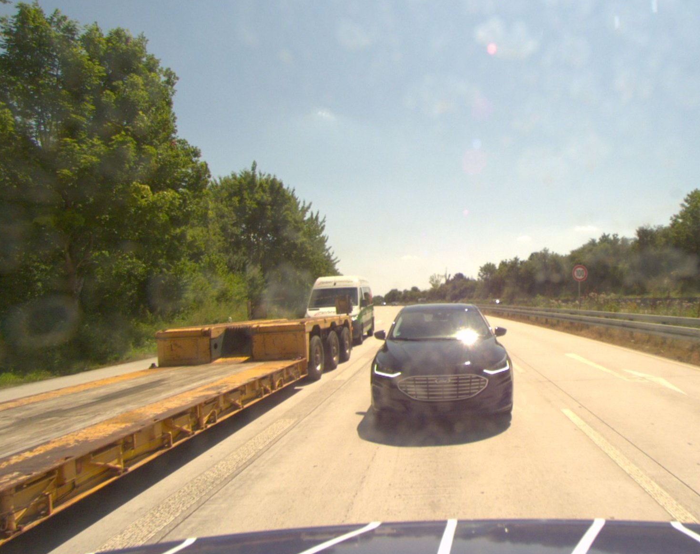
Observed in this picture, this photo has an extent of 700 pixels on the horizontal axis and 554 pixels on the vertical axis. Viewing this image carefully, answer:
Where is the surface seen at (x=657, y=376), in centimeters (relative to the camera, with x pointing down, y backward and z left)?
(193, -733, -602)

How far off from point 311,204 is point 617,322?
35801 mm

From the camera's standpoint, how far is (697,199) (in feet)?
105

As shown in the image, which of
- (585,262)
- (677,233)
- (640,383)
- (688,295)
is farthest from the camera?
(585,262)

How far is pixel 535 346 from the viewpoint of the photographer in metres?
13.0

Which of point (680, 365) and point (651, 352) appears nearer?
point (680, 365)

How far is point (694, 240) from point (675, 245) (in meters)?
3.62

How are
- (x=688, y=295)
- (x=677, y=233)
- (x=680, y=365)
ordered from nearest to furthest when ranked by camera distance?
1. (x=680, y=365)
2. (x=688, y=295)
3. (x=677, y=233)

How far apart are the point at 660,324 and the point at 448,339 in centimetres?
747

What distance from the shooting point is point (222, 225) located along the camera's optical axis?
3507cm

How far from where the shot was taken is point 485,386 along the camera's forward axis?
15.3 ft

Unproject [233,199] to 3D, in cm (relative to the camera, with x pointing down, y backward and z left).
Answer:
(-587, -3719, 833)

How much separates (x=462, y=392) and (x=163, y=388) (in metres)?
4.61

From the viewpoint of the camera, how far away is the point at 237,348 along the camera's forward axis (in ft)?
29.7

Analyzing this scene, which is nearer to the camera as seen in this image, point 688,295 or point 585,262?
point 688,295

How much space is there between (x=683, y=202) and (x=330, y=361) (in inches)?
1476

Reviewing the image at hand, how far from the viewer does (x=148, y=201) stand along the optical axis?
50.9 ft

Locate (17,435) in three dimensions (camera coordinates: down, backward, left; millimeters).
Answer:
(1537, -4939, 3034)

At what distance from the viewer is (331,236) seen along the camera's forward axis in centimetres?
4832

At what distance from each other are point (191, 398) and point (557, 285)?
66.3 meters

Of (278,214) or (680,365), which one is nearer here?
(680,365)

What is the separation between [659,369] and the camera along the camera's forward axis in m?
7.86

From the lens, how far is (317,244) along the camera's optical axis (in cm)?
4234
